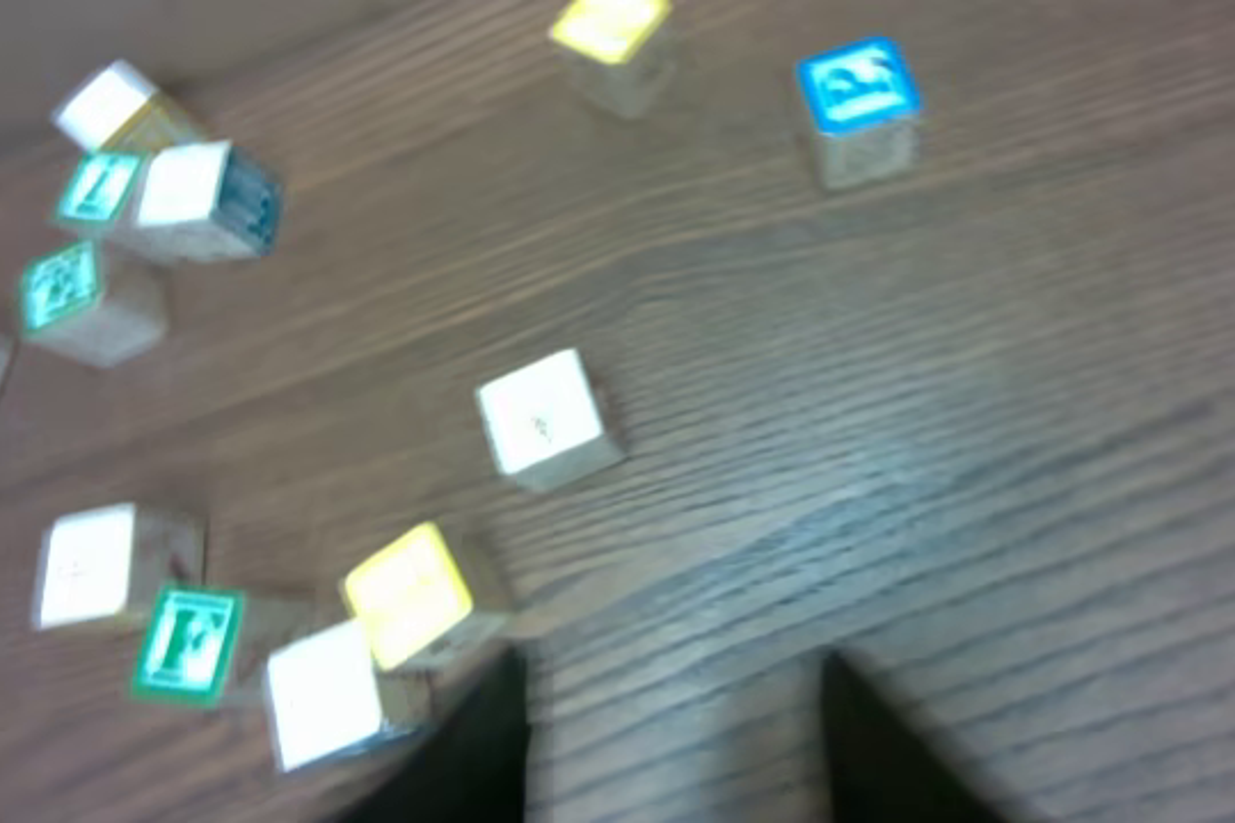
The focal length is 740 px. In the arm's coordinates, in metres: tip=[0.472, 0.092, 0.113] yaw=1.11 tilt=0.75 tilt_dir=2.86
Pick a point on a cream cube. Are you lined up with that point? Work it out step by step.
Cream cube: at (554, 444)
Going straight down, the gripper lands at: (763, 658)
Error right in the image ~ -0.055 m
Error up in the image ~ 0.057 m
Image right, in the arm's axes = (cos(yaw), sin(yaw)) = (cos(1.11), sin(1.11)) = (0.445, 0.896)
Image up, in the arm's axes = (-sin(yaw), cos(yaw)) = (-0.896, 0.445)
Move = error right * image right + error up * image up = -0.055 * (0.445, 0.896) + 0.057 * (-0.896, 0.445) = (-0.076, -0.024) m
Goal = tip + move = (0.472, 0.092) + (-0.076, -0.024) = (0.396, 0.068) m
Length of the move = sqrt((-0.076)**2 + (-0.024)**2) = 0.080 m
Lined up (within 0.02 m)? 0.080 >= 0.02, so no
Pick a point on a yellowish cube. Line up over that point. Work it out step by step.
Yellowish cube: at (428, 597)
Going straight down, the gripper lands at: (763, 658)
Error right in the image ~ -0.088 m
Error up in the image ~ 0.015 m
Image right, in the arm's axes = (cos(yaw), sin(yaw)) = (cos(1.11), sin(1.11)) = (0.445, 0.896)
Image up, in the arm's axes = (-sin(yaw), cos(yaw)) = (-0.896, 0.445)
Move = error right * image right + error up * image up = -0.088 * (0.445, 0.896) + 0.015 * (-0.896, 0.445) = (-0.053, -0.072) m
Goal = tip + move = (0.472, 0.092) + (-0.053, -0.072) = (0.419, 0.020) m
Length of the move = sqrt((-0.053)**2 + (-0.072)**2) = 0.089 m
Lined up already (within 0.02 m)? 0.089 >= 0.02, so no
